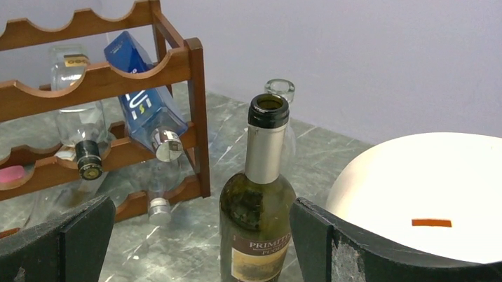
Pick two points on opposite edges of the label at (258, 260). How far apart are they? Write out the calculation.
Real size ≈ 5.4 cm
Endpoints: (231, 260), (283, 260)
Apparent size = 283 − 231 = 52 px
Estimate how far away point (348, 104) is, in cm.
60.8
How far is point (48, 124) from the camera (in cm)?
70.6
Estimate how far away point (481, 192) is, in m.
0.209
